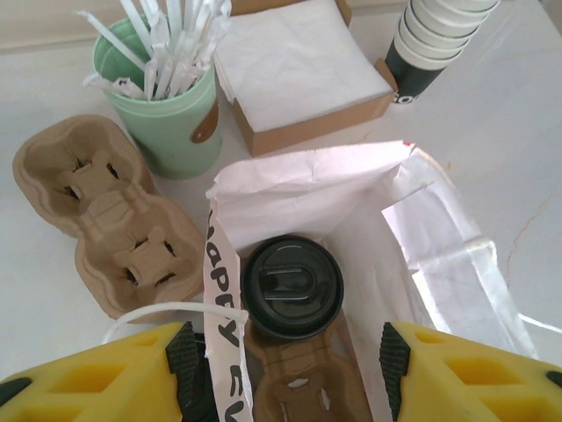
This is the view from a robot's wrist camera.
- Tell which is farther away: the surface at (469, 54) or the surface at (375, 216).
A) the surface at (469, 54)
B) the surface at (375, 216)
- A) the surface at (469, 54)
- Which is closer to the camera if you compare the surface at (471, 272) and the surface at (245, 368)?
A) the surface at (245, 368)
B) the surface at (471, 272)
- A) the surface at (245, 368)
- Looking at this photo, what's the depth of the surface at (456, 90)?
A) 1028 mm
B) 539 mm
C) 282 mm
D) 148 mm
- B) 539 mm
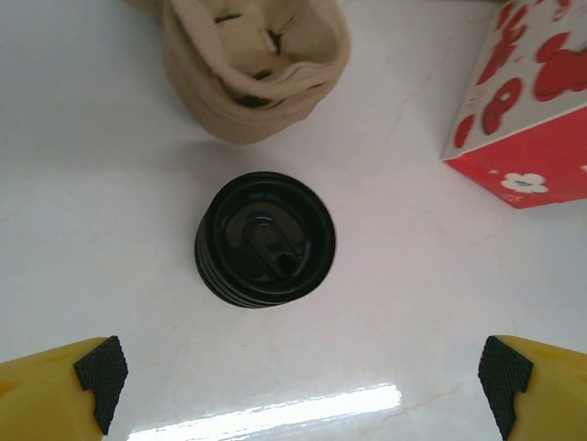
- Tell which is farther away: the surface at (63, 164) or the surface at (412, 42).
A) the surface at (63, 164)
B) the surface at (412, 42)
- B) the surface at (412, 42)
- Which is closer to the camera if you compare the surface at (30, 67) and the surface at (59, 383)?
A) the surface at (30, 67)
B) the surface at (59, 383)
- B) the surface at (59, 383)
- Looking at this photo, what's the depth of the surface at (391, 356)?
A) 170 mm
B) 327 mm
- B) 327 mm
